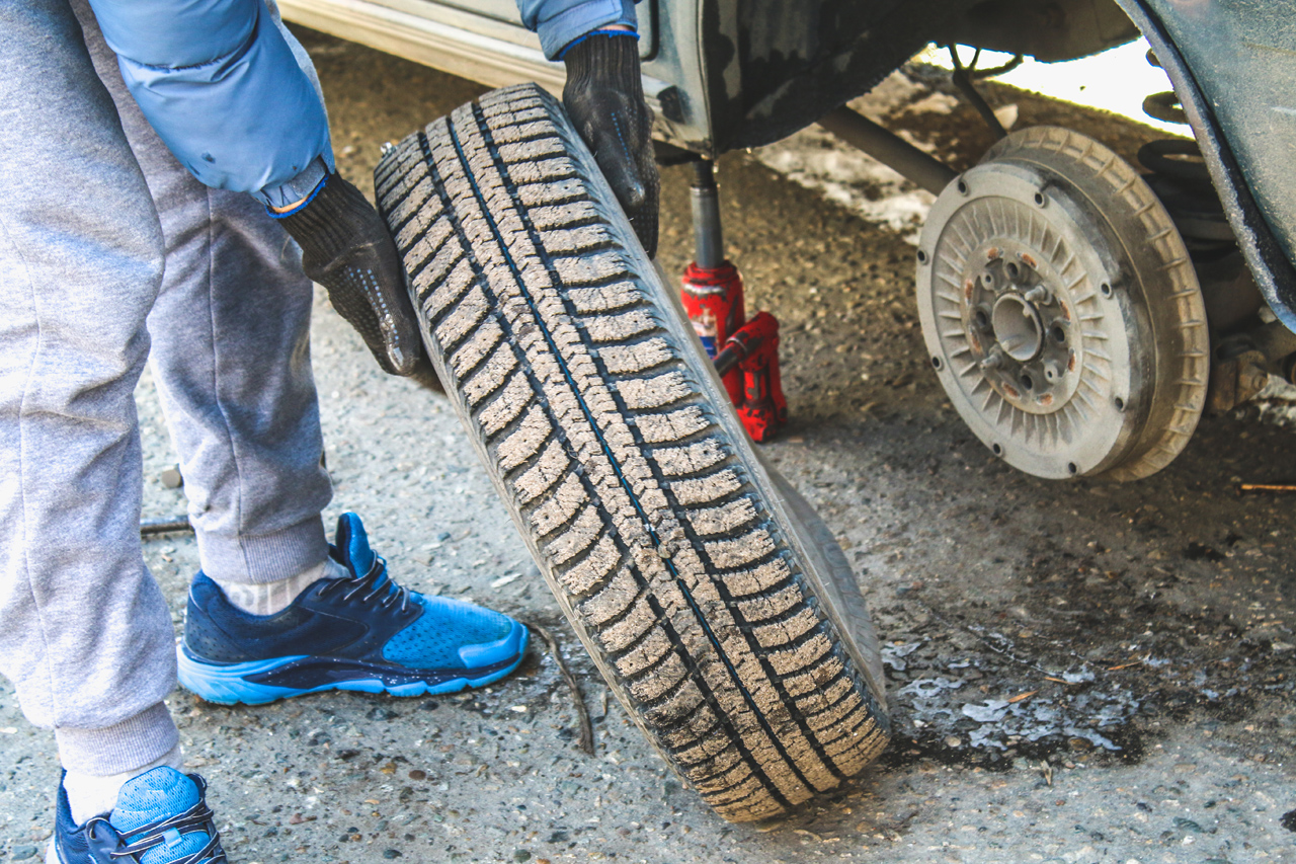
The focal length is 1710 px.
sensor-to-coil spring distance - 4.8 ft.
sensor-to-sweatpant cuff located at (x=263, y=553) distance - 4.8 ft.
sensor-to-brake drum distance - 4.9 ft.
